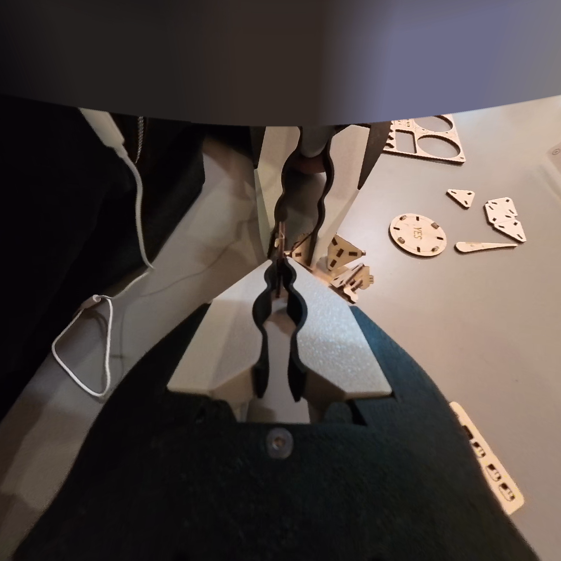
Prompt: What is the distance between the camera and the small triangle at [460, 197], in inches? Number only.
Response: 10

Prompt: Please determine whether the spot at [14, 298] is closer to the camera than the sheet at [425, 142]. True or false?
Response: True

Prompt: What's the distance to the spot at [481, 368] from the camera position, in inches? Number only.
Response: 7

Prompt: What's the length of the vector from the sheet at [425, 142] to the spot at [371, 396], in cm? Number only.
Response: 37

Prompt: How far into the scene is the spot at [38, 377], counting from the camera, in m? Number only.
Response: 0.15

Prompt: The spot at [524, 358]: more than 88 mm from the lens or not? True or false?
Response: True

